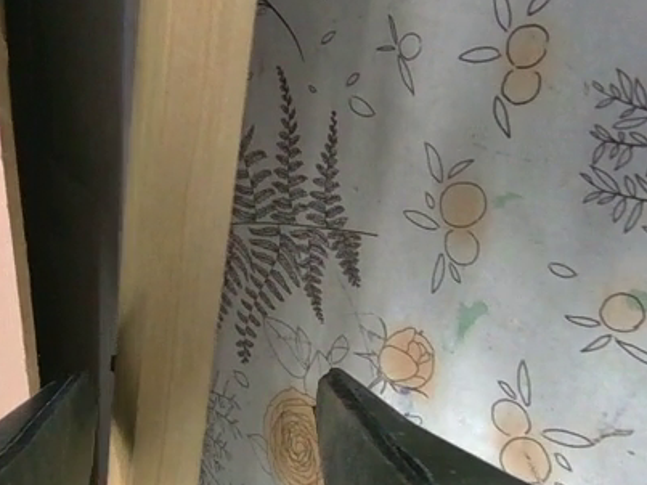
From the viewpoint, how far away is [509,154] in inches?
6.45

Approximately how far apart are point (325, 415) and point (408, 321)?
0.055 metres

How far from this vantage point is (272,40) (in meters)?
0.219

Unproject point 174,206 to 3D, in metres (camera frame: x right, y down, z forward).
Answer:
(-0.024, -0.006, 0.109)

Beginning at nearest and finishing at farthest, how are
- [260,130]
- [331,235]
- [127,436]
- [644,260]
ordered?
[127,436] → [644,260] → [331,235] → [260,130]

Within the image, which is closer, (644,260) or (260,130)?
(644,260)

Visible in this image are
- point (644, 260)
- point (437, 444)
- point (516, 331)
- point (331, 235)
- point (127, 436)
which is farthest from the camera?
point (331, 235)

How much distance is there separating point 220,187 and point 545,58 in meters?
0.081

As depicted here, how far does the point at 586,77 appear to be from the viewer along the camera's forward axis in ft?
0.494

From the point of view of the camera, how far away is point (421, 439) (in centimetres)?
10.2

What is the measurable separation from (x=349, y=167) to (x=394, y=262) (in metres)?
0.030

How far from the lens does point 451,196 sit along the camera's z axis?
0.576 feet

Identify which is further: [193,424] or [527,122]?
[527,122]

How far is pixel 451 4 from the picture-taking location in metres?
0.172

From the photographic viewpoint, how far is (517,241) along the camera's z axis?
0.164 meters

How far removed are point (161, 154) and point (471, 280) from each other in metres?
0.093

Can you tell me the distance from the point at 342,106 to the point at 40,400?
0.120 metres

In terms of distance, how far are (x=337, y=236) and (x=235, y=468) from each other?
104 mm

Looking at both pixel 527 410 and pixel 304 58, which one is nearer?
pixel 527 410

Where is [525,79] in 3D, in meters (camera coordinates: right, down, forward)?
(0.042, -0.034, 0.160)

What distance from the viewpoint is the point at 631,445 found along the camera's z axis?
14.8cm

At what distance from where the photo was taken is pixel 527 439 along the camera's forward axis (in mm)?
165

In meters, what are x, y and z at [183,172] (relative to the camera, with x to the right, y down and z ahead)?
(-0.022, -0.011, 0.108)
